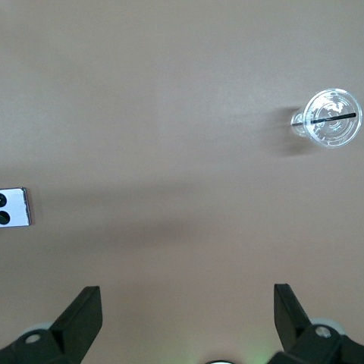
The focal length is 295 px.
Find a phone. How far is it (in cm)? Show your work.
Pixel: (10, 207)
Edges: (7, 189), (12, 226)
Span in pixels = √((12 − 7)² + (226 − 189)²) = 37 px
True span ≈ 8.4 cm
Distance from the camera = focal length × true span ÷ span in pixels = 295 × 8.4 ÷ 37 = 67.0 cm
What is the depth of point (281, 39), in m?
0.595
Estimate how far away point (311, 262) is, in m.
0.668
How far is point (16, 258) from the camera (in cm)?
67.3
